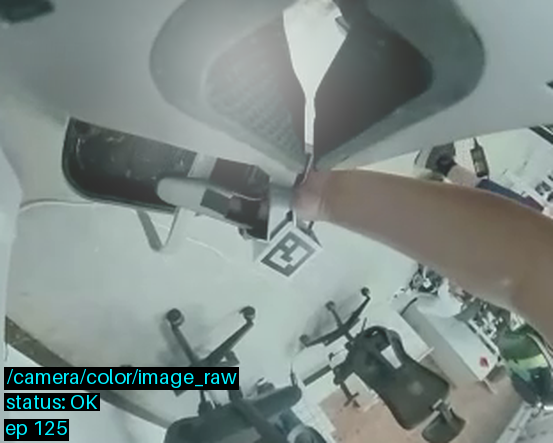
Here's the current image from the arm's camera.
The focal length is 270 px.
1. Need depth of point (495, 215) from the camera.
Roughly 222 mm
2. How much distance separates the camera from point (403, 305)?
Roughly 3344 mm
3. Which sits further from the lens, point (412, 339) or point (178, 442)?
Point (412, 339)
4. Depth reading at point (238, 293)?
Roughly 1186 mm
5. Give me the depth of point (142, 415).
Roughly 1216 mm
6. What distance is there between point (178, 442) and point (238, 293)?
Roughly 663 mm
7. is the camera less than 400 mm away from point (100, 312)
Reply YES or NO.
NO
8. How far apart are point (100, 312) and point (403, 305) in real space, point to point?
Roughly 3573 mm
